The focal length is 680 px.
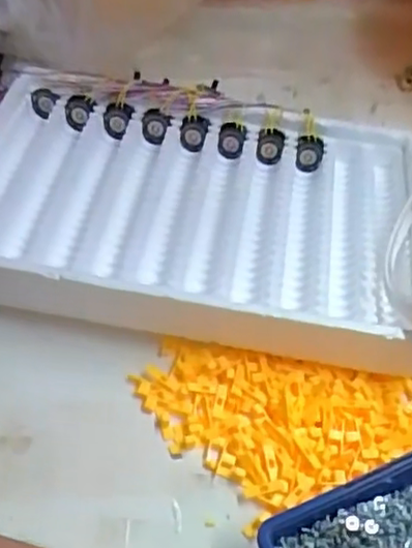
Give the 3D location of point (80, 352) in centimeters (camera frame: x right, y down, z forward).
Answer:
(-8.5, 5.3, 45.7)

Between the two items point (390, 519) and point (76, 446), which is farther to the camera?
point (76, 446)

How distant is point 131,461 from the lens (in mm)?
411

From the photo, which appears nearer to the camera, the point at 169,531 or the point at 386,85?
the point at 169,531

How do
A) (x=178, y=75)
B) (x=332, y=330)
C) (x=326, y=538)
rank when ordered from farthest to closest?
(x=178, y=75)
(x=332, y=330)
(x=326, y=538)

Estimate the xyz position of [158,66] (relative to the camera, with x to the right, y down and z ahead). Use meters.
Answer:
(-0.046, -0.190, 0.697)

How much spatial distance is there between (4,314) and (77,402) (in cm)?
8.7

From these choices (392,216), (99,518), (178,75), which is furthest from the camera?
(178,75)

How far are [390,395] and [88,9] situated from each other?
477 millimetres

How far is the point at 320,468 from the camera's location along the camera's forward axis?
40.9cm

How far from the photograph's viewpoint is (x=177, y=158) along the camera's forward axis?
604mm

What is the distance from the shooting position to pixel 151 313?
0.454 m

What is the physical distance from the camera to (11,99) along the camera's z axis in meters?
0.608

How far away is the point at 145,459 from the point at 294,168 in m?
0.303

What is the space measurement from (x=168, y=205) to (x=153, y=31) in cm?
19.9

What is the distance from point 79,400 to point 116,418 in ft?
0.087

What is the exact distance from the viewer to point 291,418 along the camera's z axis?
429 millimetres

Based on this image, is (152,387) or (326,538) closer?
(326,538)

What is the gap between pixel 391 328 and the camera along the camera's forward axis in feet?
1.425

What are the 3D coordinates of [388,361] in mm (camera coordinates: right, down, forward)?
(119, 58, 448)

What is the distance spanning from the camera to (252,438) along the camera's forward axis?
419 mm

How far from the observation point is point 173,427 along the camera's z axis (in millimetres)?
429

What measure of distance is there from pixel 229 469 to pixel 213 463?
0.035ft
